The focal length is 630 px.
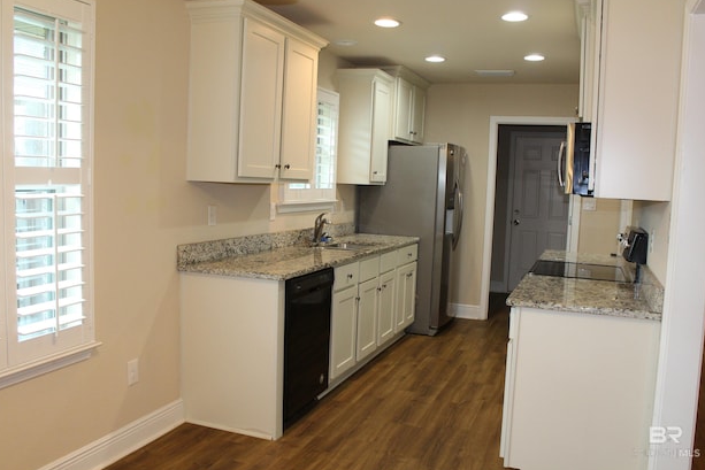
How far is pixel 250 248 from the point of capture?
13.2ft

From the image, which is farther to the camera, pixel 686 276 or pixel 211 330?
pixel 211 330

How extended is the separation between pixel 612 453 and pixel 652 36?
5.74 ft

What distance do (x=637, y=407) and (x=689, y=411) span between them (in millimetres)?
232

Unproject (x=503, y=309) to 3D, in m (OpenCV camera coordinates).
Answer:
(1.67, 0.83, 6.96)

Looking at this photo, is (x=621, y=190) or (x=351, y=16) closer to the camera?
(x=621, y=190)

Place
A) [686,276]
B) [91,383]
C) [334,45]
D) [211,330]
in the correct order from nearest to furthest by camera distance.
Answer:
[686,276]
[91,383]
[211,330]
[334,45]

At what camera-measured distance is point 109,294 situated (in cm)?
293

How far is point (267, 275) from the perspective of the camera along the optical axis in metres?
3.20

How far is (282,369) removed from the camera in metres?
3.29

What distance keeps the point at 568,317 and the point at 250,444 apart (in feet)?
5.63

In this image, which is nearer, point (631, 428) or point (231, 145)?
point (631, 428)

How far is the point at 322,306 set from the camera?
3684mm

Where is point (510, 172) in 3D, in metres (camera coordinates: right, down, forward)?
(2.01, -0.79, 7.99)

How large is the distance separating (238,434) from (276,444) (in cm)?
24

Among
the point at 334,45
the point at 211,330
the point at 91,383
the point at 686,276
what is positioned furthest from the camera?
the point at 334,45

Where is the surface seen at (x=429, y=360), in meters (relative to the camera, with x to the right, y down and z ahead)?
(0.60, 0.98, 4.93)

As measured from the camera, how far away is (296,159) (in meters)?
3.89

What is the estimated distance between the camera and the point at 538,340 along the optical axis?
2.73 meters

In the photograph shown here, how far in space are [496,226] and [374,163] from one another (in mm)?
3348

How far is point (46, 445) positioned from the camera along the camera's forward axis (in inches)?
104

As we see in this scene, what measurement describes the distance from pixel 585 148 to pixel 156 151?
2072 millimetres

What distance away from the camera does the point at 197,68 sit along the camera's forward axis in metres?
3.35
